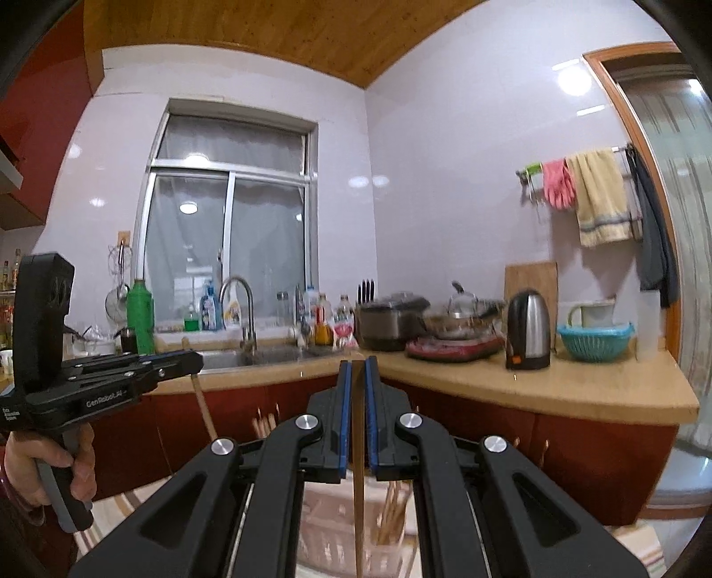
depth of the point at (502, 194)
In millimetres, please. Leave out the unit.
1069
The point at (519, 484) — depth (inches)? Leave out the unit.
2.1
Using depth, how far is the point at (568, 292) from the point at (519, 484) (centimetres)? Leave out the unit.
111.7
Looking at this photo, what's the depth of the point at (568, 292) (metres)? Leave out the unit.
0.838
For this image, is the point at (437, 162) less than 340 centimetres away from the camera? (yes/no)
yes
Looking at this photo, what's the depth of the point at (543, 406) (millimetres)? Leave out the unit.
456
